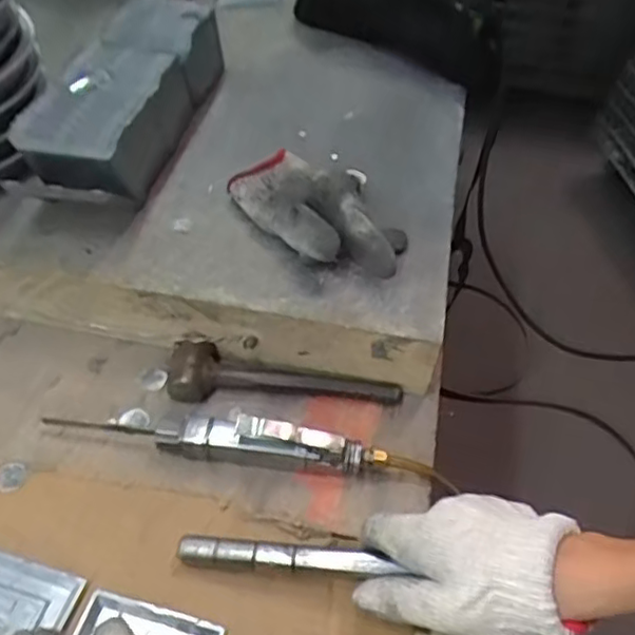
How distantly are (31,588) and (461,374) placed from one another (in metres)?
1.018

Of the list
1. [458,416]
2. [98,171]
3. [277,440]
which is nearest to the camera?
[277,440]

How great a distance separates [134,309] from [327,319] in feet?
0.542

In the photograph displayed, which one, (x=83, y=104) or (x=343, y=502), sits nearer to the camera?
(x=343, y=502)

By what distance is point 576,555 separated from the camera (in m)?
0.389

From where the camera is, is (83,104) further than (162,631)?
Yes

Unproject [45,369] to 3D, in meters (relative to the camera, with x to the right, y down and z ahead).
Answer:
(-0.233, 0.045, 0.575)

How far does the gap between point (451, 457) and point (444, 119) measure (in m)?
0.954

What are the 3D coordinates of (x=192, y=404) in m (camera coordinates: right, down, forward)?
(-0.103, 0.072, 0.554)

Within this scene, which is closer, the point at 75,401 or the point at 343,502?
the point at 343,502

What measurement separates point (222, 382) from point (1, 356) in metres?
0.198

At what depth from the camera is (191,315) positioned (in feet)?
1.809

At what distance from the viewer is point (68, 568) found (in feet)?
1.510

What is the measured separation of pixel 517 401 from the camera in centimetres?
138.9

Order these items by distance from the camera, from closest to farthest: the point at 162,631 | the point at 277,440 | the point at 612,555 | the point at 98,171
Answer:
1. the point at 612,555
2. the point at 162,631
3. the point at 277,440
4. the point at 98,171

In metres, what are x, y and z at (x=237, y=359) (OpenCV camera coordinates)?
(-0.068, 0.036, 0.576)

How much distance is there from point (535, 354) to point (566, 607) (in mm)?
955

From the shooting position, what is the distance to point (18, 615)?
17.06 inches

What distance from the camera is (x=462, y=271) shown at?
1.006m

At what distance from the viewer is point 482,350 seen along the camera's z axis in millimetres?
1262

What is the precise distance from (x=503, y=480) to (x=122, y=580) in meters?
1.234

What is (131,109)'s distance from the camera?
568 millimetres

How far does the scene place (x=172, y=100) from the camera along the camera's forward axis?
64.7cm
